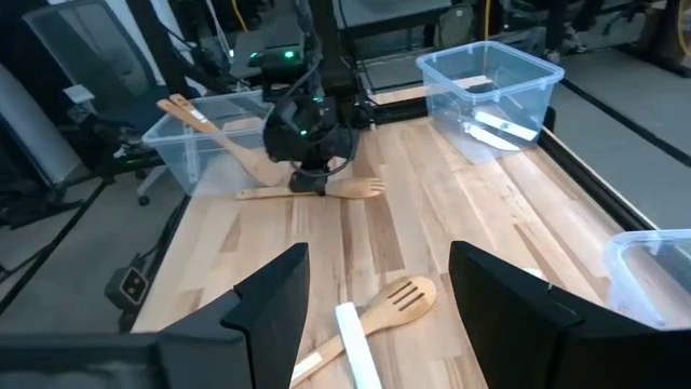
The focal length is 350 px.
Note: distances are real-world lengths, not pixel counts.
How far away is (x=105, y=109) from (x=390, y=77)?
221.5cm

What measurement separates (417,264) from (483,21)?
238.2cm

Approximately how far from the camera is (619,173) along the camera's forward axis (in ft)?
5.92

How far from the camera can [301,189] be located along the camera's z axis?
64.1cm

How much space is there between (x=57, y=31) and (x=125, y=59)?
0.36m

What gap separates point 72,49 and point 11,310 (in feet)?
4.84

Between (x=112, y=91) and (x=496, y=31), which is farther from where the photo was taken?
(x=496, y=31)

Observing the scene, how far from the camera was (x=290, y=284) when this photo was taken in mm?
82

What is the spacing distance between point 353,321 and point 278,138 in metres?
0.27

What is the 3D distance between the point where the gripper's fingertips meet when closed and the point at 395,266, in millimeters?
419

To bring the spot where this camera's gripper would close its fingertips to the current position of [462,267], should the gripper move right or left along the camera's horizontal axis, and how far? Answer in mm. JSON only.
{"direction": "right", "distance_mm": 20}

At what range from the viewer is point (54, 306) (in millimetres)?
1721

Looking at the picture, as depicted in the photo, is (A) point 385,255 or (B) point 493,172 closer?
(A) point 385,255

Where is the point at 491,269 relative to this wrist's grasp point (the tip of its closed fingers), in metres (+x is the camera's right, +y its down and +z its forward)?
(0.023, 0.000, -0.025)

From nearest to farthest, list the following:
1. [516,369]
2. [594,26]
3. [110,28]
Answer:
1. [516,369]
2. [110,28]
3. [594,26]

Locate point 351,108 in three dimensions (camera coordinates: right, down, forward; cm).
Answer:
(-0.1, -20.0, 82.3)

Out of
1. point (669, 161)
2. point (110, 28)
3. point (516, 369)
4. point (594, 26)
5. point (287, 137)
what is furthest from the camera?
point (594, 26)

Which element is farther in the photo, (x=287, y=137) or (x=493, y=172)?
(x=493, y=172)

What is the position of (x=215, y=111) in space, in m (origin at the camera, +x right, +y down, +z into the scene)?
(-0.310, -0.186, 0.793)

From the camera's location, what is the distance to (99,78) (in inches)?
85.79

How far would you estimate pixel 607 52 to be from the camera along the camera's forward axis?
3033 millimetres

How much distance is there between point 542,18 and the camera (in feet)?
9.51

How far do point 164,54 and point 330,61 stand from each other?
346 mm

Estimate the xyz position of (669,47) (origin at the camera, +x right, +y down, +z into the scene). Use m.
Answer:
(2.415, -1.115, 2.637)

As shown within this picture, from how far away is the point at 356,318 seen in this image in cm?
44.3

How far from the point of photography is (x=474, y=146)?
0.67 m

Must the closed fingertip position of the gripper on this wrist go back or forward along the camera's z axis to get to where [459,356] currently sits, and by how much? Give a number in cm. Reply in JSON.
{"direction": "forward", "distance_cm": 28.9}
